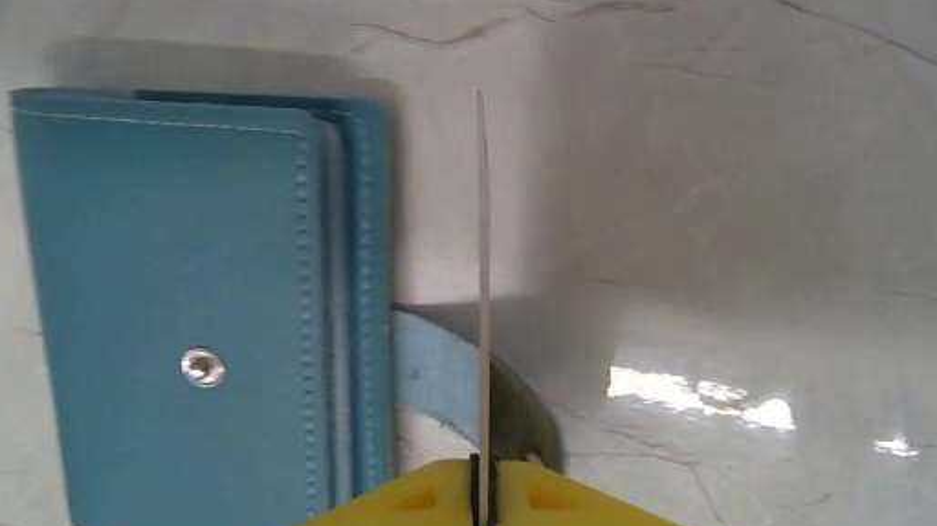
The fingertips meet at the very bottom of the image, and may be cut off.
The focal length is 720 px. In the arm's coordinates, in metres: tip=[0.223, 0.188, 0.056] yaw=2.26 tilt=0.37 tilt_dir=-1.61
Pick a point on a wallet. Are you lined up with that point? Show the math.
Wallet: pixel (189, 356)
Where the gripper would land: (553, 359)
Gap right in the image ≈ -0.071 m
Gap up in the image ≈ -0.001 m
Image right, in the arm's axes = (cos(yaw), sin(yaw)) = (cos(2.26), sin(2.26)) = (-0.636, 0.772)
Image up, in the arm's axes = (-sin(yaw), cos(yaw)) = (-0.772, -0.636)
Move = gap right × image right + gap up × image up = -0.071 × (-0.636, 0.772) + (-0.001) × (-0.772, -0.636) = (0.046, -0.054) m
Target = tip + move = (0.223, 0.188) + (0.046, -0.054) = (0.269, 0.134) m
Length of the move = √(0.046² + (-0.054)²) = 0.071 m
Lined up (within 0.02 m)? 0.071 ≥ 0.02, so no
